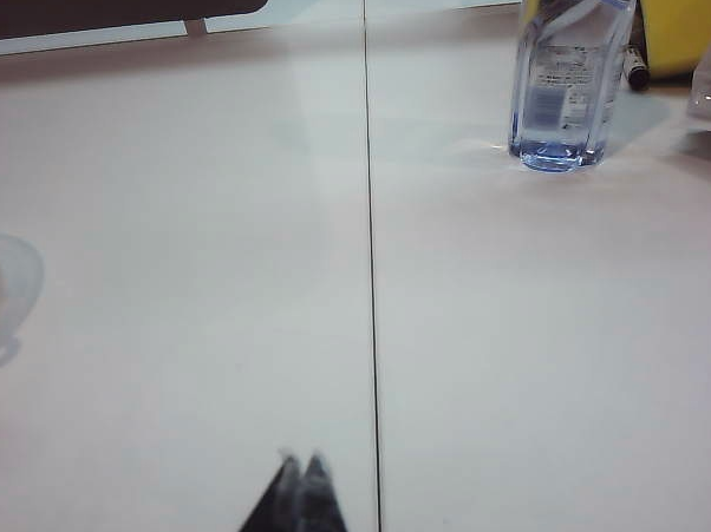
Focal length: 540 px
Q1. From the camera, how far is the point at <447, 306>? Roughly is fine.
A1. 270 mm

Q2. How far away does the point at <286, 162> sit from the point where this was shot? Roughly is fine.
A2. 395 mm

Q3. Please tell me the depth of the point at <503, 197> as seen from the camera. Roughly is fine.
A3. 335 mm

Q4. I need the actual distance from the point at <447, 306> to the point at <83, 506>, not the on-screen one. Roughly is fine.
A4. 178 mm

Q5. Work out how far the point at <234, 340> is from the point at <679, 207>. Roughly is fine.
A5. 262 mm

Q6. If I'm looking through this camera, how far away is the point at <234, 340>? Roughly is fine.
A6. 266 mm

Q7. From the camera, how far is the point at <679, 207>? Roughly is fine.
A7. 312 mm

